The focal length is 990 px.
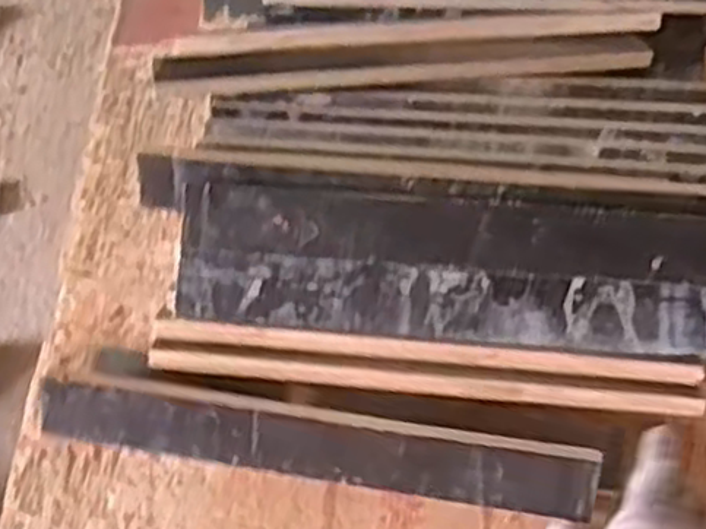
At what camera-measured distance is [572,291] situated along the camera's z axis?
0.675 metres

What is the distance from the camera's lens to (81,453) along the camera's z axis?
69.6cm

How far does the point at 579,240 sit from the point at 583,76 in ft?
0.497

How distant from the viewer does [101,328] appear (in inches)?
29.49

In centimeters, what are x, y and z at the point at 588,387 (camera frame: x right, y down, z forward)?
(15.9, 8.4, 67.2)

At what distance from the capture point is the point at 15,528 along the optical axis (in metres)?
0.669

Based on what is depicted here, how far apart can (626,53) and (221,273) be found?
1.167ft

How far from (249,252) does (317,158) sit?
0.084 m

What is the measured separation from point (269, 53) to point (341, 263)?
0.610 ft

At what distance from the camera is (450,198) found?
2.235 feet

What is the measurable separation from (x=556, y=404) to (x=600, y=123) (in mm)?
209

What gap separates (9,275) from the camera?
5.150 feet

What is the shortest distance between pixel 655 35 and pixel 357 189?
0.281 meters

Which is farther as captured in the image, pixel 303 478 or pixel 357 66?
pixel 357 66

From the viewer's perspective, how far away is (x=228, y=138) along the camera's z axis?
0.731 meters

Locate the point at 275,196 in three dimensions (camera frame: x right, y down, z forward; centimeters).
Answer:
(-5.4, -4.7, 68.2)

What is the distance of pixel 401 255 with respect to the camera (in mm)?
683

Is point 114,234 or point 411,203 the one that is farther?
point 114,234

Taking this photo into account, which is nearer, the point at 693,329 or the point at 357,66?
the point at 693,329

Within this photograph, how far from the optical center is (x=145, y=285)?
0.766 metres

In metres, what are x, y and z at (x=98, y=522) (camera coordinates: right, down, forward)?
(-0.173, 0.176, 0.670)
